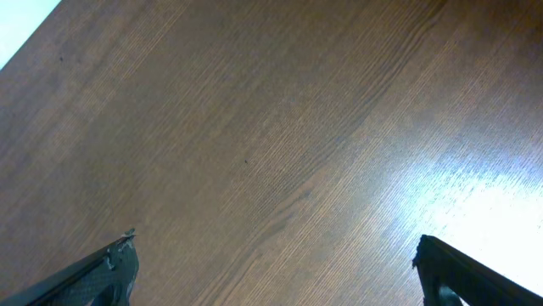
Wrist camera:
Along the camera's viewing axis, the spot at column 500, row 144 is 33cm out.
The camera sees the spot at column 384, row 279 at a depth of 32cm.
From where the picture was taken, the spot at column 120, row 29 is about 37cm away.
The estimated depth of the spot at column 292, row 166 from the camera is 34cm.
